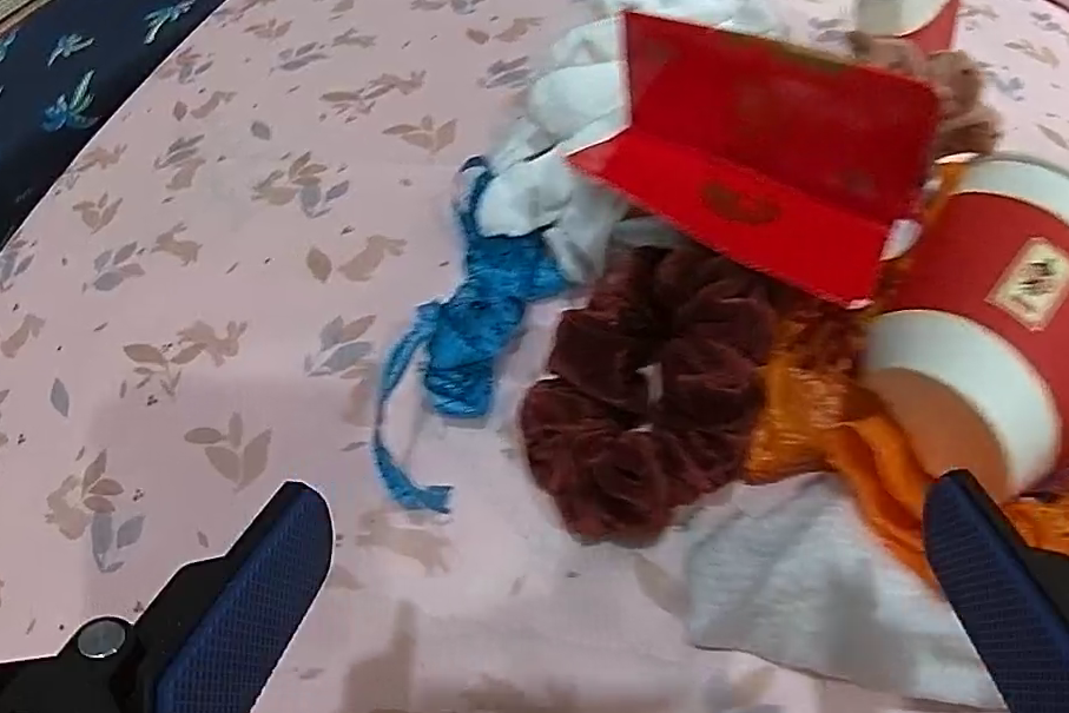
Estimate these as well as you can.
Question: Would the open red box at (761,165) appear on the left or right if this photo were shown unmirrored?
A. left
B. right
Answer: B.

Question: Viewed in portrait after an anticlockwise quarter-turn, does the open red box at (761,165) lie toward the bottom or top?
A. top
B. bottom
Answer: A.

